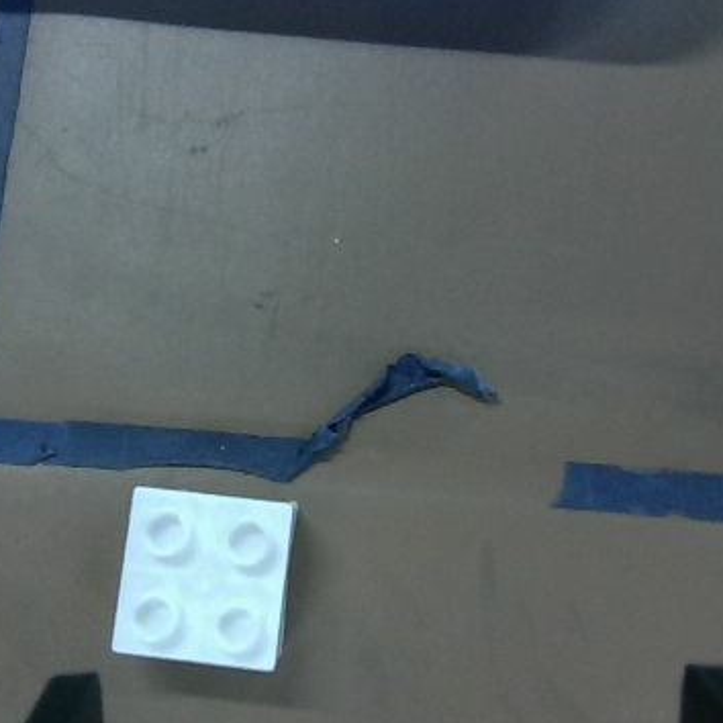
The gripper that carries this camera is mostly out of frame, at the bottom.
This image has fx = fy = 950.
On the wrist cam picture, the white block at (205, 564) is away from where the fingers aim, vertically, by 1.4 centimetres up.
To grasp the white block at (205, 564), the jaws have to slide left.
The remaining forward travel before the fingers are even with the white block at (205, 564) is 2.5 centimetres.
